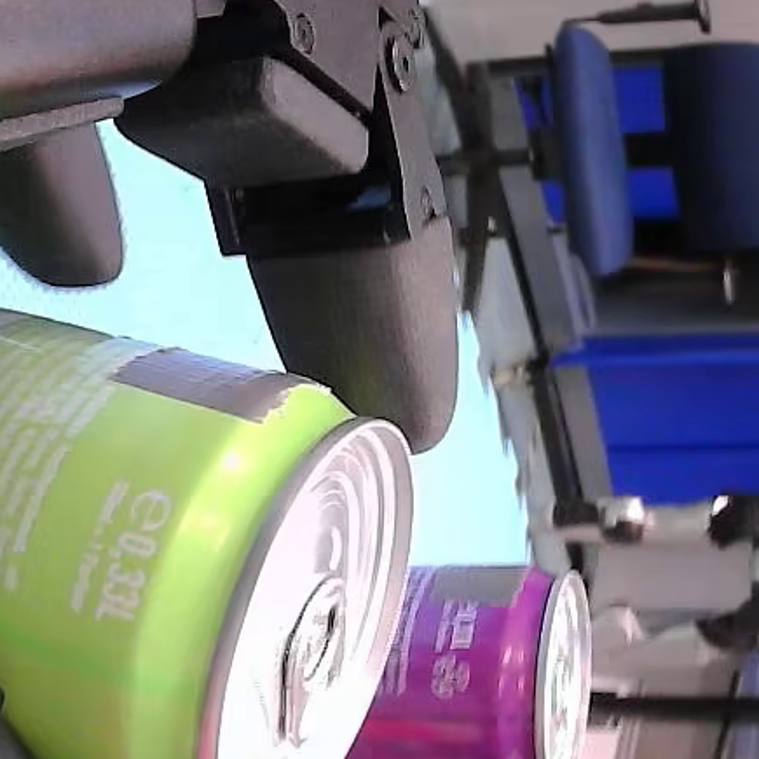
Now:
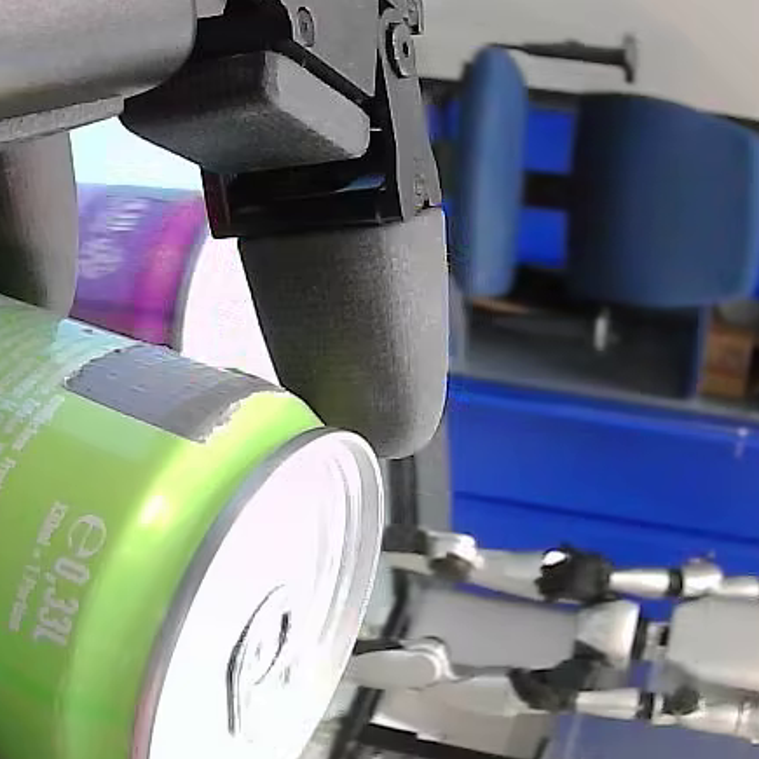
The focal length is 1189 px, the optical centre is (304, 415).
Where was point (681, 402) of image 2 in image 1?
out of view
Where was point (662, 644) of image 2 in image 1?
out of view
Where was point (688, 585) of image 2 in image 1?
out of view
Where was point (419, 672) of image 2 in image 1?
[612, 639]
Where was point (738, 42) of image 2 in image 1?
out of view
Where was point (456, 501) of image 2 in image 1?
[612, 463]
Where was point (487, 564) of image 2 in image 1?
[658, 522]
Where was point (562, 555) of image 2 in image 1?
[726, 501]
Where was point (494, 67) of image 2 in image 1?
[575, 40]
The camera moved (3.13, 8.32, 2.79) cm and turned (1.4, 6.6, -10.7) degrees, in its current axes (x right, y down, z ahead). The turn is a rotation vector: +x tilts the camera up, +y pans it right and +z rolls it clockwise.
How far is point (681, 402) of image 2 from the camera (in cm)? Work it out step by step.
Same point in image 1: out of view, so can't triangulate
Estimated depth ~ 298.6 cm
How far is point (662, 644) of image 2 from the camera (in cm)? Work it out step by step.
Same point in image 1: out of view, so can't triangulate
Estimated depth ~ 218.0 cm
